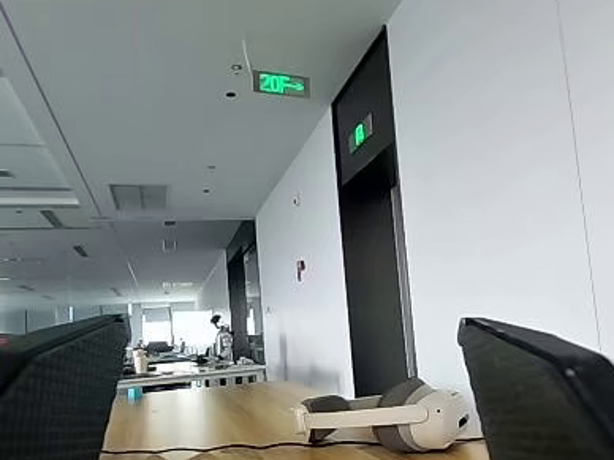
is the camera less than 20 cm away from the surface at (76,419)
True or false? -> True.
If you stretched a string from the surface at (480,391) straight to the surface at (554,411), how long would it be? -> 25 mm.
